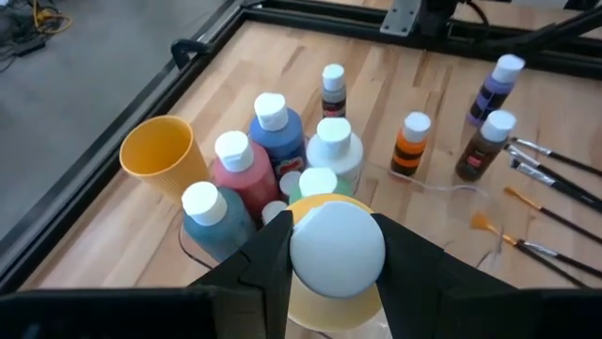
> teleop here, will the white cap located at column 306, row 254 fit between the pads at 1 cm open? True or false?
False
